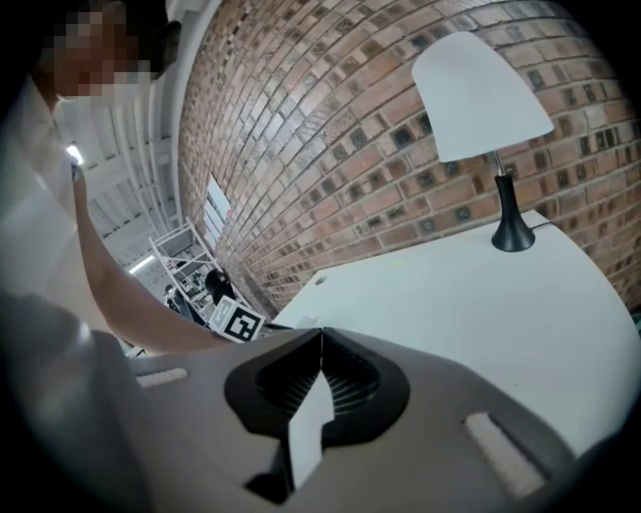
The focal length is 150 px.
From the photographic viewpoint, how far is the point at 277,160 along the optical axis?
519mm

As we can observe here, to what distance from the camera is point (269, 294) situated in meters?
1.34

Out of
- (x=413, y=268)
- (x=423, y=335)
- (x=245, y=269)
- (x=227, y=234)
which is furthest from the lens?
(x=245, y=269)

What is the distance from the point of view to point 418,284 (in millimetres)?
286

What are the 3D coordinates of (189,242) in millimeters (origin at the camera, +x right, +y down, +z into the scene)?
(-2308, -193, 2134)

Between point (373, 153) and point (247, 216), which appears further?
point (247, 216)

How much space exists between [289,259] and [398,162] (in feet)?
2.22

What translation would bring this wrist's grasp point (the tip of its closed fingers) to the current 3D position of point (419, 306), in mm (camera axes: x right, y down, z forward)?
(184, 42, 132)

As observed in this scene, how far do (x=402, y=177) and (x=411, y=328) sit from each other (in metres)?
0.35

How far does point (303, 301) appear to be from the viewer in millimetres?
532

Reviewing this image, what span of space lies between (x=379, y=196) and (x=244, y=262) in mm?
1238

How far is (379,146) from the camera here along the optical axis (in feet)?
1.08

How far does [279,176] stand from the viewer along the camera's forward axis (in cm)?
55.7

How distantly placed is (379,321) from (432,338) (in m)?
0.11

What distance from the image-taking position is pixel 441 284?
244mm

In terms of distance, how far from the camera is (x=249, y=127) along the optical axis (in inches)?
19.31

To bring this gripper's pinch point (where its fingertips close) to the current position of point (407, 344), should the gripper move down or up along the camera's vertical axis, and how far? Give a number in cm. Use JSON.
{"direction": "down", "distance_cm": 8.6}

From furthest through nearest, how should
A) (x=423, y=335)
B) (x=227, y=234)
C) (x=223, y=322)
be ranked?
(x=227, y=234) → (x=223, y=322) → (x=423, y=335)

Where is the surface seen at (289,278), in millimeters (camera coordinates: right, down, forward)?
(-204, 154, 945)

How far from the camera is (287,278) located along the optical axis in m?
0.96

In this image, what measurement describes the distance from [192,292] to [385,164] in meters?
2.50

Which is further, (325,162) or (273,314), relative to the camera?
(273,314)

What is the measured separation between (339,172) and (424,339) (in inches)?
18.25

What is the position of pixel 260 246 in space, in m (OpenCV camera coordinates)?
(-0.399, -0.046, 0.946)

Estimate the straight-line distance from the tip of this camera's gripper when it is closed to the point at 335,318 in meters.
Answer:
0.27

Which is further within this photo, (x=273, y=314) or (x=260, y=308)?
(x=260, y=308)

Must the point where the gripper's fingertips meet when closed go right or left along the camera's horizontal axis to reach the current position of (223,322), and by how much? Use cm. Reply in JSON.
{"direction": "left", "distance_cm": 16.0}
